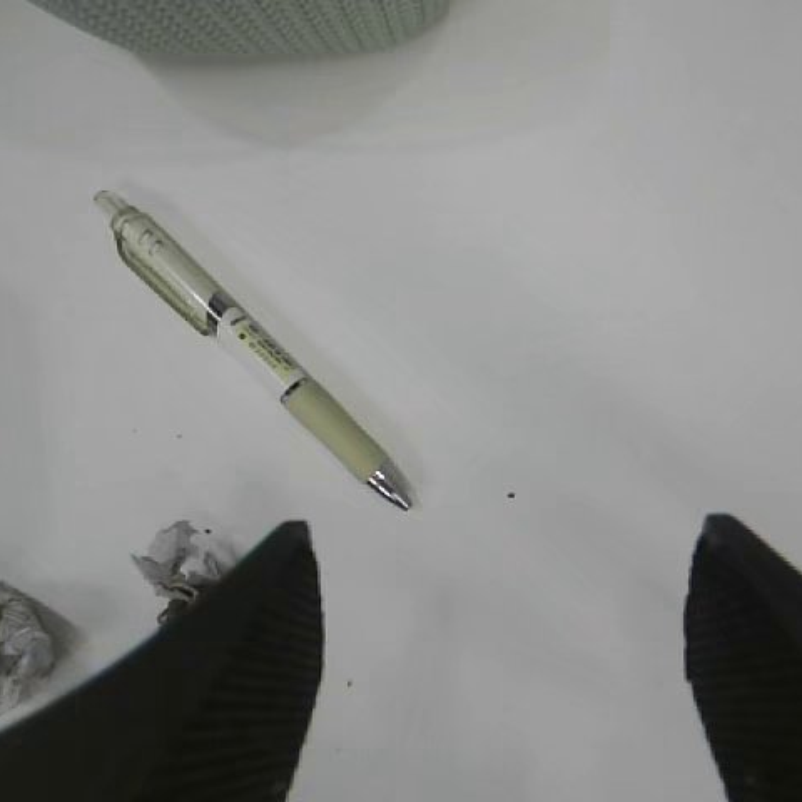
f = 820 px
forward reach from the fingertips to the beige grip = 13.9 cm
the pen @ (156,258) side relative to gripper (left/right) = Left
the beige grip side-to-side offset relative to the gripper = Left by 5.8 cm
